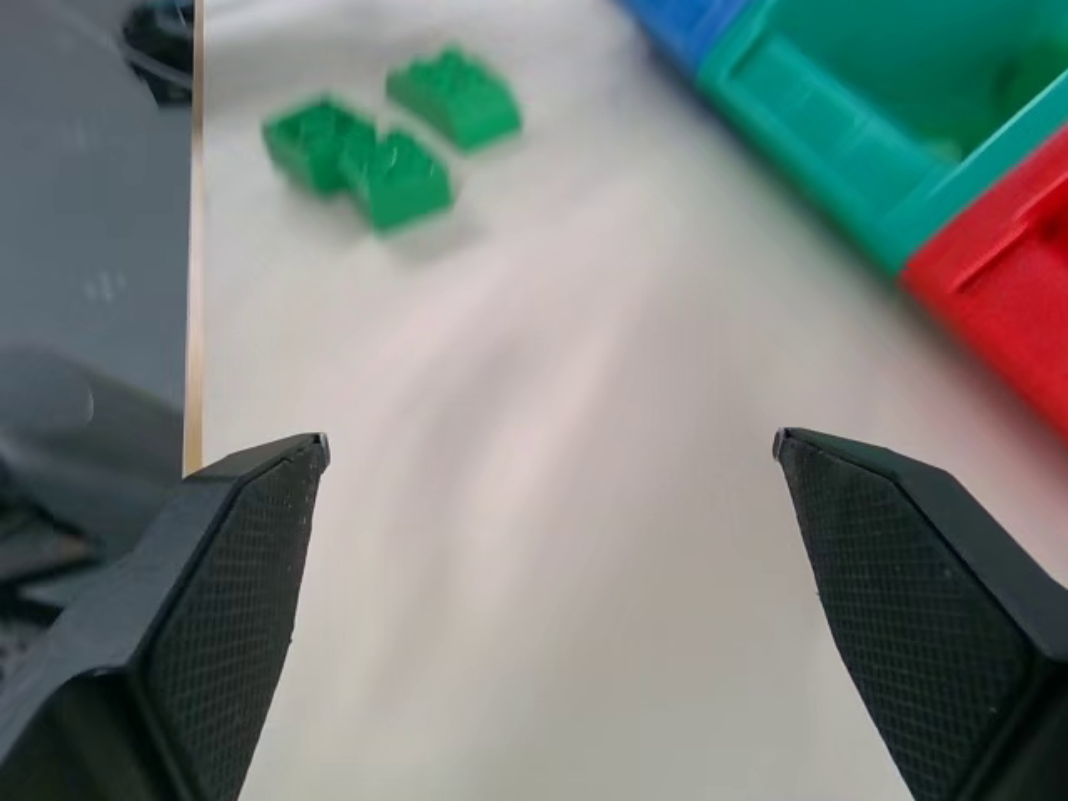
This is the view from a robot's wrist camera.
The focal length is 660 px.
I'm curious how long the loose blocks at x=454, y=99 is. approx. 5.2 centimetres
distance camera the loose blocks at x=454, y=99 approx. 26.4 centimetres
